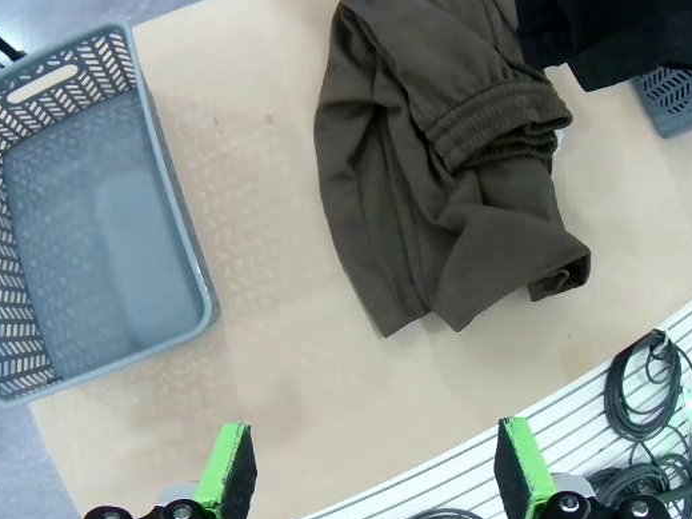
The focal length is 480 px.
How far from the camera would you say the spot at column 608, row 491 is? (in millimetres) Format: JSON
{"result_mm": 617}
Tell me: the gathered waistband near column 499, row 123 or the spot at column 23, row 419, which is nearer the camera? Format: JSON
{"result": "gathered waistband near column 499, row 123"}
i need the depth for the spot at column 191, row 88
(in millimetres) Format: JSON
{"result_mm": 503}
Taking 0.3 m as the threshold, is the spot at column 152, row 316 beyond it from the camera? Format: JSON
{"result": true}
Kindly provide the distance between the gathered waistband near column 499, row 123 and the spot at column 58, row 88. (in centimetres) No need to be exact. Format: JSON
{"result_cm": 45}
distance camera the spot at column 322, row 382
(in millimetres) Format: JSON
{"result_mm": 479}
